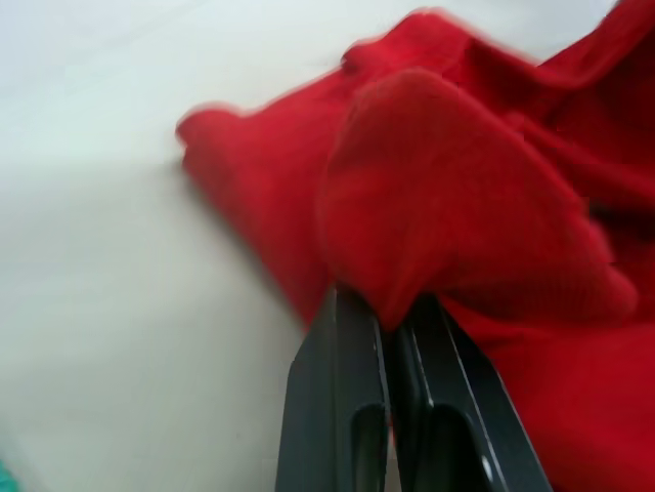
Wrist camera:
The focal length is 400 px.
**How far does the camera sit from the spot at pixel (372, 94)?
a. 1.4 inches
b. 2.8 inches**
b

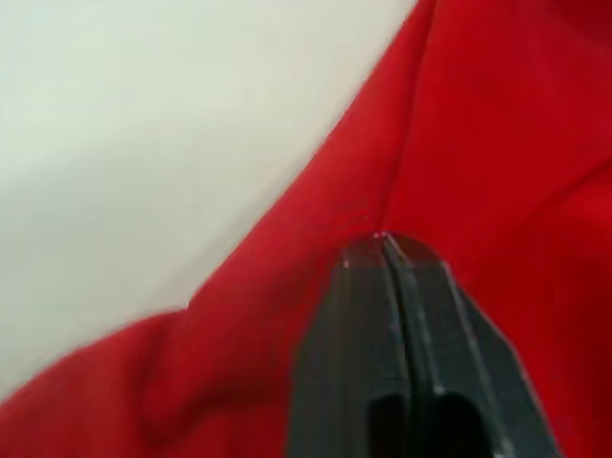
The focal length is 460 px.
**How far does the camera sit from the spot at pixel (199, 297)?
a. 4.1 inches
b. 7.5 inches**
a

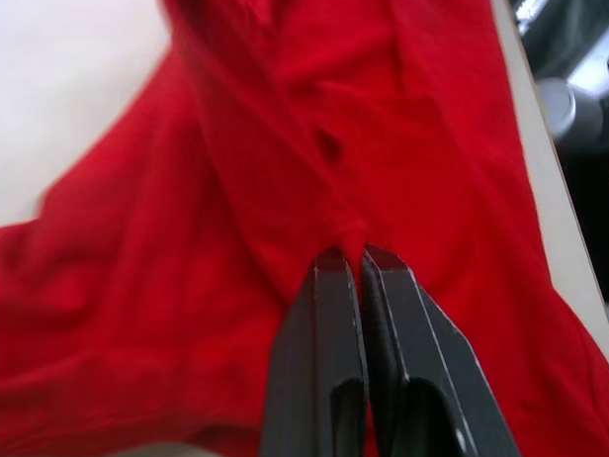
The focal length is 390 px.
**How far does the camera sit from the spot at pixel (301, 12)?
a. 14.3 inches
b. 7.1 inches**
b

